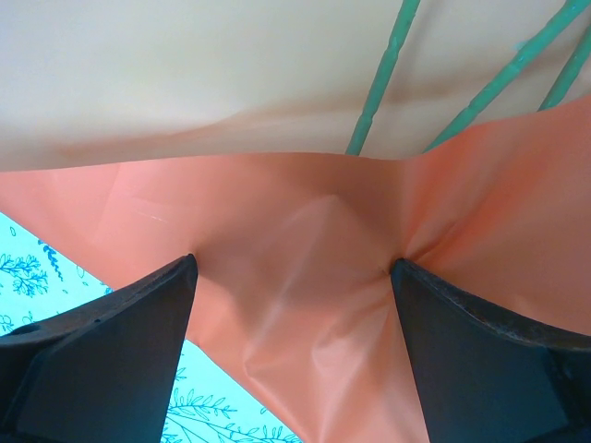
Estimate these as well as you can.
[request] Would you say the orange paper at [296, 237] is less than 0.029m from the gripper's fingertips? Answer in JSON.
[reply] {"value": true}
